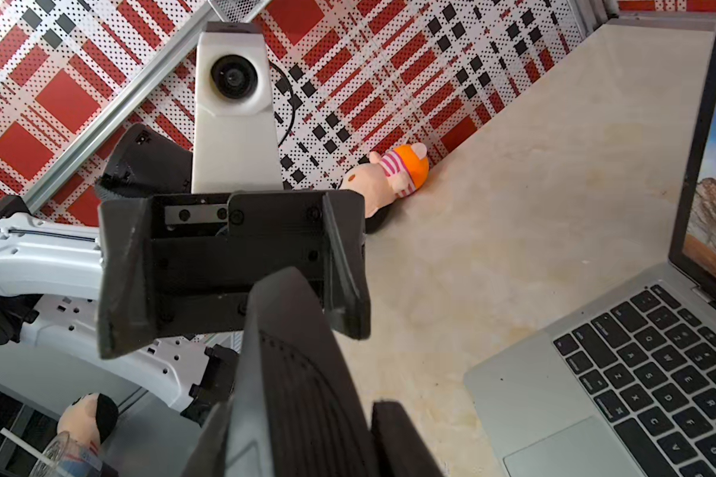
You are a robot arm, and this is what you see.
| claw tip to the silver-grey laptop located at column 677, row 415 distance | 34.7 centimetres |
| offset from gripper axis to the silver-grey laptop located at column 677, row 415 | right: 27.1 centimetres; down: 16.7 centimetres |
